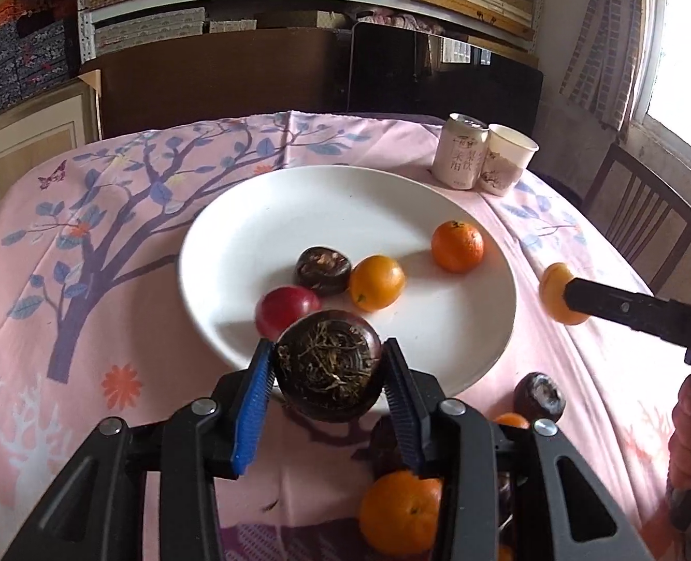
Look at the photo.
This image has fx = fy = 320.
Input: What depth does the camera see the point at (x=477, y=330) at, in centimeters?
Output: 21.7
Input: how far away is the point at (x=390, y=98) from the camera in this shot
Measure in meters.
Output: 1.007
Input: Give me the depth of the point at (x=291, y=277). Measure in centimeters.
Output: 24.3
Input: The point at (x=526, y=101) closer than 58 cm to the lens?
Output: Nope.
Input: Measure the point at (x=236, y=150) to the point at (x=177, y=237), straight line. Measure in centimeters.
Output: 18.7
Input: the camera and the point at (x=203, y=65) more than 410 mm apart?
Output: Yep.
